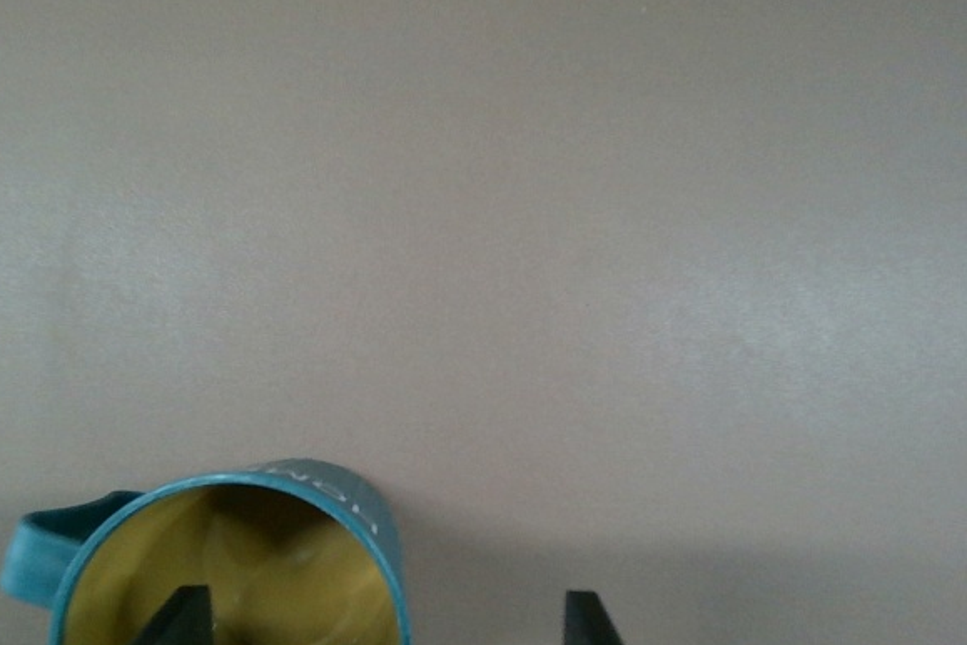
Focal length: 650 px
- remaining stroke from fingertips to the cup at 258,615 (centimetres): 6.7
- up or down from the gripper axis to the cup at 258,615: down
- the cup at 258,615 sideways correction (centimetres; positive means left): 5.3
